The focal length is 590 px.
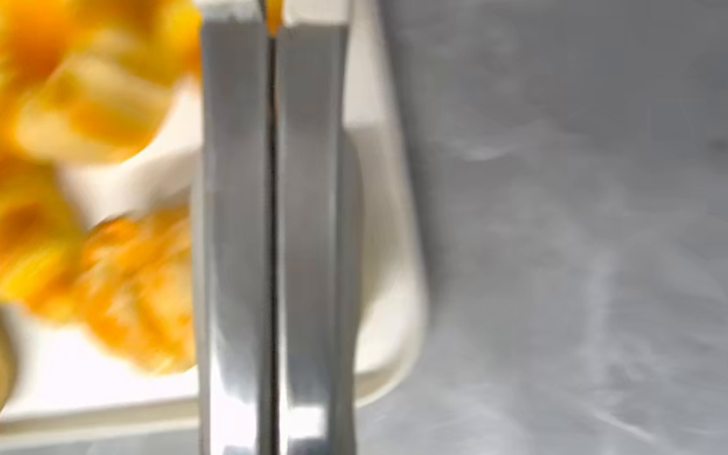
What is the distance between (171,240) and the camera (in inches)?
7.89

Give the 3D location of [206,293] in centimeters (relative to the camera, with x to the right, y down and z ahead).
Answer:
(-2.0, 0.8, 7.3)

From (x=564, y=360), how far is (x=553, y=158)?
66 millimetres

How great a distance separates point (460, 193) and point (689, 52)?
0.081m

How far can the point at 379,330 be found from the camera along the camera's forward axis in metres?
0.228

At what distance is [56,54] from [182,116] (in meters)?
0.056

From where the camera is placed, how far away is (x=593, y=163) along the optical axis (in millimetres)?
216

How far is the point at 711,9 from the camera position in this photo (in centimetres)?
20.9

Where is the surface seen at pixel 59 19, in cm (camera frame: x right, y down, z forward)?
(-11.8, -7.5, 21.3)

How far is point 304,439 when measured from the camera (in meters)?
0.074

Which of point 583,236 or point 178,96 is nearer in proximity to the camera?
point 583,236

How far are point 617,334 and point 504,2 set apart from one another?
0.115 meters

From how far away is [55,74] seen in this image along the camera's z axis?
0.211 m

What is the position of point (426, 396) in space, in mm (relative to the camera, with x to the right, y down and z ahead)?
(22, 60, 228)

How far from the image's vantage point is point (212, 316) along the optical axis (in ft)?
0.239

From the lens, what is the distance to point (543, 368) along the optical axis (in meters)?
0.220

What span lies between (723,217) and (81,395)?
264mm

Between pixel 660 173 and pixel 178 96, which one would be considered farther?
pixel 178 96

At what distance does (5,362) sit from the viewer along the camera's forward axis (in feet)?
0.851

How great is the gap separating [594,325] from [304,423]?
6.51 inches
